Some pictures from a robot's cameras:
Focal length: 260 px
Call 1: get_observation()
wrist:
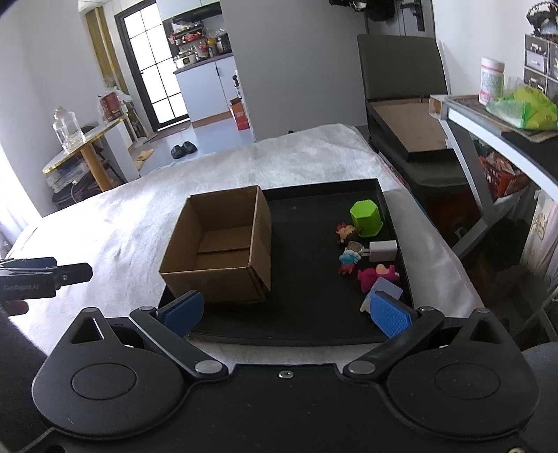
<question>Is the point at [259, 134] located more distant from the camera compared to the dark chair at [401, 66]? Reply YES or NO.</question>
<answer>YES</answer>
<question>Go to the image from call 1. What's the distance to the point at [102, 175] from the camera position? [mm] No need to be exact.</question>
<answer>Measured from the camera, the point at [102, 175] is 1091 mm away.</answer>
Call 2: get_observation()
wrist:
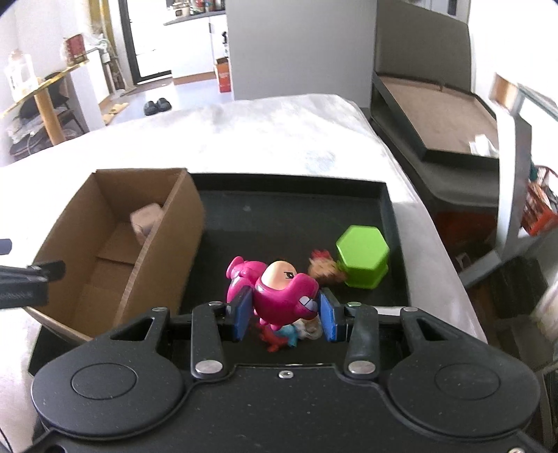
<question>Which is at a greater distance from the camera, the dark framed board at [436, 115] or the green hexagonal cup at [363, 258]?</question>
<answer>Of the dark framed board at [436, 115] and the green hexagonal cup at [363, 258], the more remote from the camera is the dark framed board.</answer>
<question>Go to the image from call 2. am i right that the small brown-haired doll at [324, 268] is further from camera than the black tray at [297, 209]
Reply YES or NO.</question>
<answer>NO</answer>
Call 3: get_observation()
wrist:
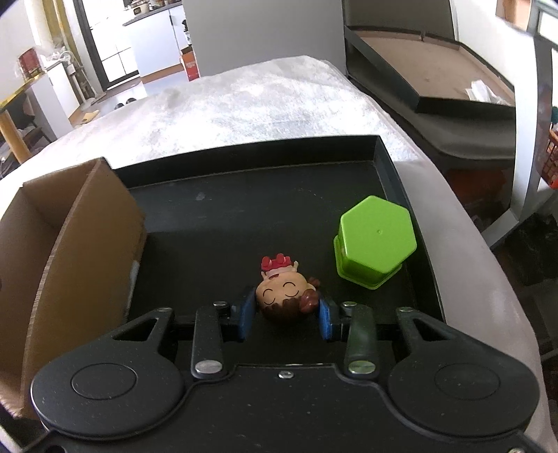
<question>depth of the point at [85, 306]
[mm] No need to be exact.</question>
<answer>The estimated depth of the point at [85, 306] from the camera is 124 mm.</answer>
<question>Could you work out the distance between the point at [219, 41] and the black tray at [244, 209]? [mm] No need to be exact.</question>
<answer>Measured in 3D, the distance from the point at [219, 41] to the black tray at [244, 209] is 1349 mm.</answer>
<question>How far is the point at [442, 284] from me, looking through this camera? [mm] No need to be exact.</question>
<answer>The depth of the point at [442, 284] is 167 mm.</answer>
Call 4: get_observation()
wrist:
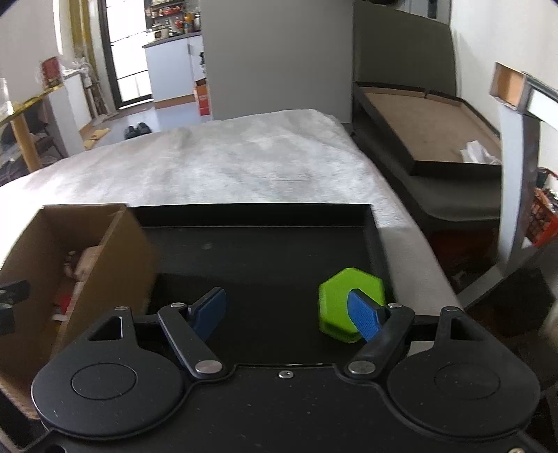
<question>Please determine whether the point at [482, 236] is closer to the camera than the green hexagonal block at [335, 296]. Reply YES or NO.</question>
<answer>NO</answer>
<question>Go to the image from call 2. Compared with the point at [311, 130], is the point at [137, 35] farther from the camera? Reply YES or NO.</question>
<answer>YES</answer>
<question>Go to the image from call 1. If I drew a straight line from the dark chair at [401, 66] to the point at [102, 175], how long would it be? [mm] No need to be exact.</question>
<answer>The dark chair at [401, 66] and the point at [102, 175] sit about 1468 mm from each other.</answer>
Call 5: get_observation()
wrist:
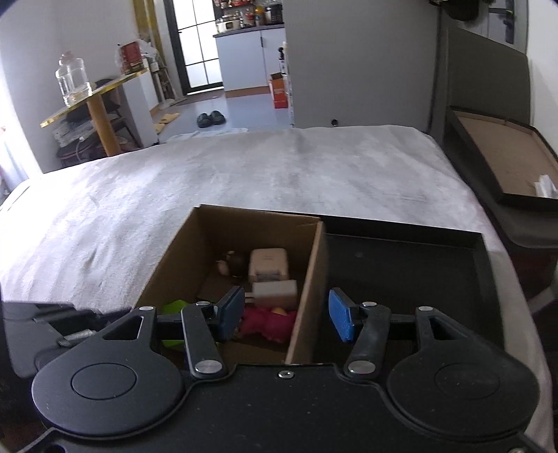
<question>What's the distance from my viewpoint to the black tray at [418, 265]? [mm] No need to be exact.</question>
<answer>The black tray at [418, 265] sits 312 mm from the camera.</answer>
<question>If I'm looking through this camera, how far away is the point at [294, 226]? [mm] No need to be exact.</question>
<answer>The point at [294, 226] has a depth from the camera of 271 mm.</answer>
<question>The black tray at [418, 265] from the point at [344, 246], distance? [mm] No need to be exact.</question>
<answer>The real-world distance between the black tray at [418, 265] and the point at [344, 246] is approximately 106 mm.</answer>
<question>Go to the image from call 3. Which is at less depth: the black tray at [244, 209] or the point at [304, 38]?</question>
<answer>Checking the black tray at [244, 209] against the point at [304, 38], the one with less depth is the black tray at [244, 209].</answer>
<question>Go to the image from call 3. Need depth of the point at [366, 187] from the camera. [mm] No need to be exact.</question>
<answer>The distance between the lens and the point at [366, 187] is 236 mm.</answer>
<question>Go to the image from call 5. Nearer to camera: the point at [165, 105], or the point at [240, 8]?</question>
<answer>The nearer to the camera, of the point at [165, 105] and the point at [240, 8], is the point at [240, 8].</answer>
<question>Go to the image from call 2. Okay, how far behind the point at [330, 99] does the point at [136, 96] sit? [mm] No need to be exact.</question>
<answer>Subtracting the depth of the point at [330, 99] from that of the point at [136, 96] gives 1549 mm.</answer>
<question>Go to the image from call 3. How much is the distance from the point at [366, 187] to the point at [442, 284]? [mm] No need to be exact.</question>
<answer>The Euclidean distance from the point at [366, 187] to the point at [442, 284] measures 114 mm.</answer>
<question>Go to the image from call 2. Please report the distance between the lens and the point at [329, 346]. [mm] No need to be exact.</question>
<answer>Along the camera's viewing axis, the point at [329, 346] is 223 mm out.</answer>
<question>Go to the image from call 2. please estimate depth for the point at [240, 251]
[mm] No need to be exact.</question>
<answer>In camera coordinates, the point at [240, 251] has a depth of 298 mm.</answer>
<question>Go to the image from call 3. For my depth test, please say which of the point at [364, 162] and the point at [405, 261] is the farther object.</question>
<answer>From the camera's viewpoint, the farther of the point at [364, 162] and the point at [405, 261] is the point at [364, 162].</answer>
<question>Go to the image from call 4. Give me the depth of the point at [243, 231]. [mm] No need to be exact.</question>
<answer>The estimated depth of the point at [243, 231] from the camera is 297 mm.</answer>
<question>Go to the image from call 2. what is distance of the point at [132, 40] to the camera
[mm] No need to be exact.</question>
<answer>The depth of the point at [132, 40] is 2016 mm.</answer>
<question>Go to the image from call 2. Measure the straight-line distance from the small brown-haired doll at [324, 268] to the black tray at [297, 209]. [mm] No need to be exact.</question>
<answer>distance from the small brown-haired doll at [324, 268] to the black tray at [297, 209] is roughly 110 mm</answer>
